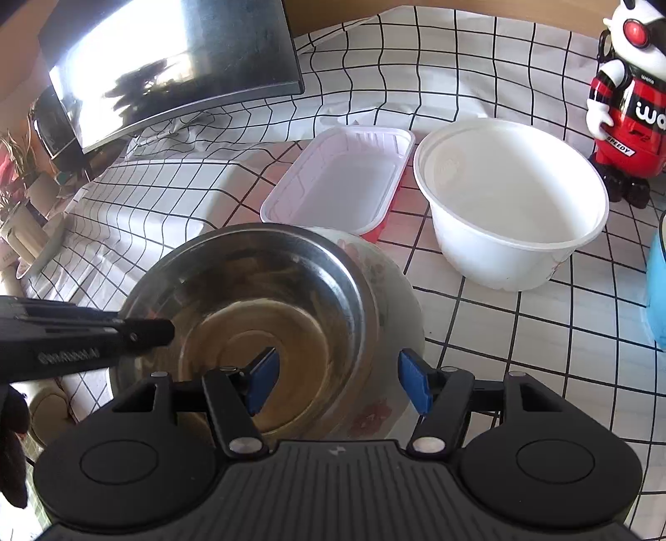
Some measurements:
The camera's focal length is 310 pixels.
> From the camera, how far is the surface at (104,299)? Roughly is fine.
Approximately 0.32 meters.
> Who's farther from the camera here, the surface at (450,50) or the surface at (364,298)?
The surface at (450,50).
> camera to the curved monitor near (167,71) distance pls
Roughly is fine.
Approximately 0.34 meters.
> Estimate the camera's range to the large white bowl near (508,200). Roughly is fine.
Approximately 0.26 meters.
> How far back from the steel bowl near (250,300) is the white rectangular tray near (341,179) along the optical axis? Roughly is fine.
Approximately 0.17 meters.
